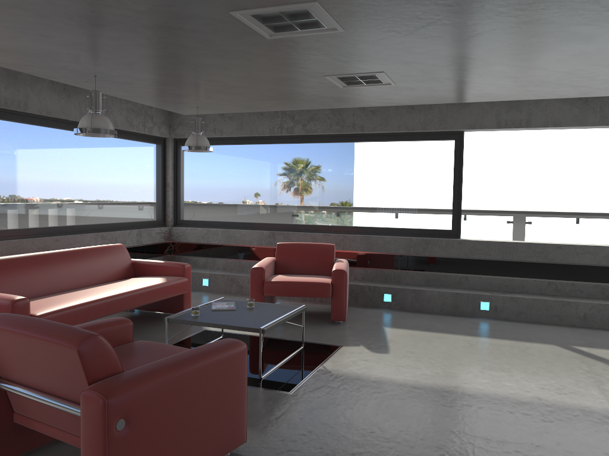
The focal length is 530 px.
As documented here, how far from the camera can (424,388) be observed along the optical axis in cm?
425

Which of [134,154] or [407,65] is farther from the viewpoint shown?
[134,154]

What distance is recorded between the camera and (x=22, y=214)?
633 centimetres

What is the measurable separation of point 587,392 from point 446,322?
2.33 meters

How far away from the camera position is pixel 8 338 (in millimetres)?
2648

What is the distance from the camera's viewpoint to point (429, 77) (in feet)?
15.9

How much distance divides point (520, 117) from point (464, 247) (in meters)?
1.85

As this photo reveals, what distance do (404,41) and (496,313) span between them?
13.9 feet

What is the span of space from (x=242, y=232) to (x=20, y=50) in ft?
15.4

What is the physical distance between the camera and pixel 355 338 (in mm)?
5689

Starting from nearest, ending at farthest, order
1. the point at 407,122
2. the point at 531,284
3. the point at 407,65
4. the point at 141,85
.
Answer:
1. the point at 407,65
2. the point at 141,85
3. the point at 531,284
4. the point at 407,122

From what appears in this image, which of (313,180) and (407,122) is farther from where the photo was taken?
(313,180)

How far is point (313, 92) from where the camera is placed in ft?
18.5

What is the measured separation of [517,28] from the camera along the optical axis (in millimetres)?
3424

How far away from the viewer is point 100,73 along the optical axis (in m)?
4.91

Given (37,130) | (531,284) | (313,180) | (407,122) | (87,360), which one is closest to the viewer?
(87,360)

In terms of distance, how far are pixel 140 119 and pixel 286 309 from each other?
449 centimetres

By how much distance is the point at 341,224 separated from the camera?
8020 millimetres

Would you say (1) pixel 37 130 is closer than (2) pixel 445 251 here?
Yes

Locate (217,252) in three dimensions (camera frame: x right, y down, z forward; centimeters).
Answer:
(-141, 40, 859)

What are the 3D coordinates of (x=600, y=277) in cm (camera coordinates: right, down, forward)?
(373, 63, 665)

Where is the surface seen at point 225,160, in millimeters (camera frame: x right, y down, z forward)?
(-1305, -1109, 8668)

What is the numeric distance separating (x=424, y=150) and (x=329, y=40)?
4.07 meters
